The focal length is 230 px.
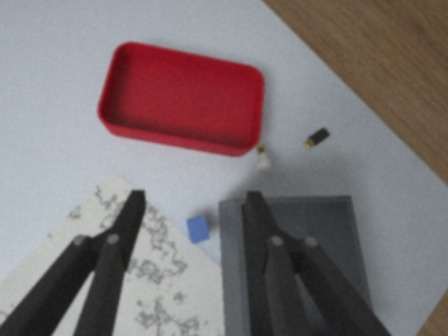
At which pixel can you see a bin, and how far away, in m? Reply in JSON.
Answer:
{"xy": [299, 224], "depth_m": 0.339}

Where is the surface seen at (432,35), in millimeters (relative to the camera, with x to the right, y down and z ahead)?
(1224, -801, 1504)

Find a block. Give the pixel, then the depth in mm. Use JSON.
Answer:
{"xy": [197, 230], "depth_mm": 288}

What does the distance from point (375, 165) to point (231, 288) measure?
0.942 ft

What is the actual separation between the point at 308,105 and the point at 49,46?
408 mm

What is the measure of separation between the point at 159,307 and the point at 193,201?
5.12 inches

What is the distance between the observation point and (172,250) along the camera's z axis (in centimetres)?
29.8

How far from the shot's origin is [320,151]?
0.374 metres

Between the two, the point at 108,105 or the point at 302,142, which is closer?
the point at 108,105

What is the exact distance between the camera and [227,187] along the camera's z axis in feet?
1.085

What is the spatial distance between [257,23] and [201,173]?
0.280 m

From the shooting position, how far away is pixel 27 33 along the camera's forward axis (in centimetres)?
30.3

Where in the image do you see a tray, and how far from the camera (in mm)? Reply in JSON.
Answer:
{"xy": [181, 100], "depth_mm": 336}

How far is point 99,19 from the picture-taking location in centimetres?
33.3

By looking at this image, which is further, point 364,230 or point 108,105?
point 364,230

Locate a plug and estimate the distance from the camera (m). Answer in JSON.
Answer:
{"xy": [316, 137], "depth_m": 0.365}

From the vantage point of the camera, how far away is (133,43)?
0.302 metres

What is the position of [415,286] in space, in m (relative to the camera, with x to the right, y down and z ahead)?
(0.253, 0.158, 0.365)

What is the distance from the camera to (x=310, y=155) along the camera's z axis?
36.9 cm

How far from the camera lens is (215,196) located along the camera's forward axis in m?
0.324

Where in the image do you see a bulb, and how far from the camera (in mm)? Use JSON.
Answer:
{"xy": [264, 160], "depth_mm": 327}
